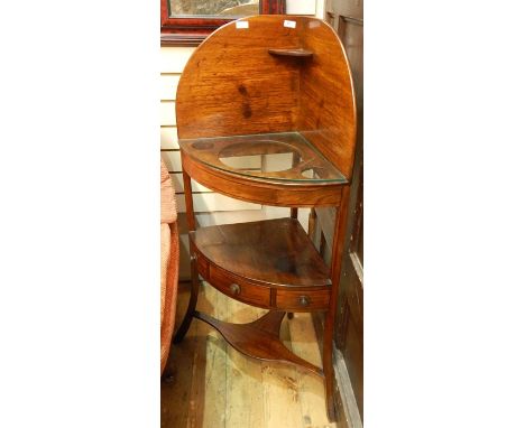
- Would you say the lower stretcher shelf at (259,338) sits under 1.3 metres away from the camera? (Y/N)
- N
- Checking: how far is the lower tier shelf at (264,264) from my camera right now in m? Tell me briefly.
- The lower tier shelf at (264,264) sits about 2.58 metres away.
- At what distance from the camera does point (298,81) appear in m? Tell me briefly.
- Maybe 2.69 metres.
